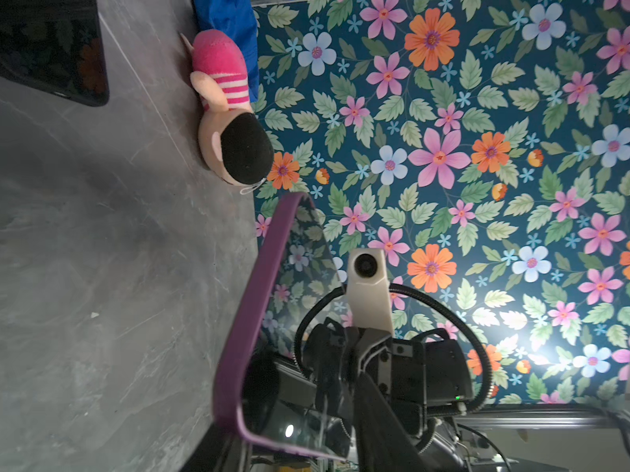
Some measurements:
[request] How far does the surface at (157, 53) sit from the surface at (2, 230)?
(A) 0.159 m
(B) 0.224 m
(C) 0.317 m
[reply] (B)
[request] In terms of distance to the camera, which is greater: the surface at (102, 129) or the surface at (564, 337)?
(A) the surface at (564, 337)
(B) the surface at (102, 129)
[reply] (A)
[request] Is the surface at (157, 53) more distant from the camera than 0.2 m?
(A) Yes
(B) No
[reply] (A)
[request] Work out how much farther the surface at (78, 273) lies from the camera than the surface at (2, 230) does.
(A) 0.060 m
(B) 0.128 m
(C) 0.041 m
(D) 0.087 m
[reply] (C)
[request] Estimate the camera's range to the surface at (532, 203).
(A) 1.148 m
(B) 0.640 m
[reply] (B)
